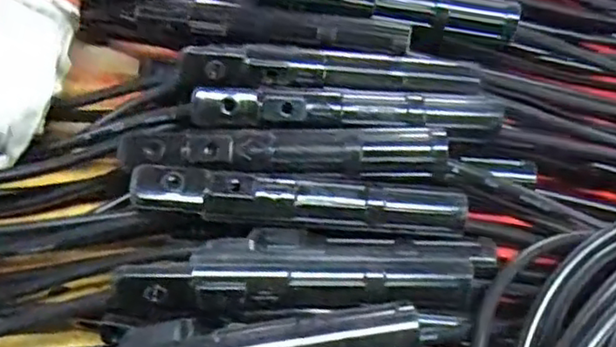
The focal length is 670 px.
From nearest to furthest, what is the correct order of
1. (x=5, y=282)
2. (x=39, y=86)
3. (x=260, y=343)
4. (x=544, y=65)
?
(x=260, y=343), (x=5, y=282), (x=39, y=86), (x=544, y=65)

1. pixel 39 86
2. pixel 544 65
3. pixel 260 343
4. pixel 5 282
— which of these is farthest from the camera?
pixel 544 65

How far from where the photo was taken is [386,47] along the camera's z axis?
1.479 feet

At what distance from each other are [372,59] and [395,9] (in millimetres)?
62

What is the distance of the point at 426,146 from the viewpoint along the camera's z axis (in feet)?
1.291

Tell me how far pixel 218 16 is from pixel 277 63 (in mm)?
80

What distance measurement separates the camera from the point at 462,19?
0.486 m

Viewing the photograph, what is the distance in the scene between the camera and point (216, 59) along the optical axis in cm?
42.9

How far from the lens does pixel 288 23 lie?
47.6 cm

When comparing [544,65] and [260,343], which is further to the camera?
[544,65]

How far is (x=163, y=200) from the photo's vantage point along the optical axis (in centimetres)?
37.5

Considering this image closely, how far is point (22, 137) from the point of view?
17.95 inches

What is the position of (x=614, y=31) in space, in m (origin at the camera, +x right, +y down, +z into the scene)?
(0.279, -0.128, 0.617)

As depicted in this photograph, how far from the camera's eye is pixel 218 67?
1.409 feet

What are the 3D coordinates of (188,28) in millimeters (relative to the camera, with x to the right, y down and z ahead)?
(-85, -103, 482)

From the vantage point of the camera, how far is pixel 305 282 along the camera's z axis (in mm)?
356

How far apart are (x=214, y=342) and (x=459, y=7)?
0.297 metres

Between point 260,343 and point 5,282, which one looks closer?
point 260,343

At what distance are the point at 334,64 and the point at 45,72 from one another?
20.4 cm

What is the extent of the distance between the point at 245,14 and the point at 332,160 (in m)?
0.146

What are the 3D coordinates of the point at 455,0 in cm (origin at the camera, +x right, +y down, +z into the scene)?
(10.5, -12.3, 48.2)

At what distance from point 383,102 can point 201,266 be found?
15.5 cm

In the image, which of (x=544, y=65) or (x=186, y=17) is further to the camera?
(x=544, y=65)
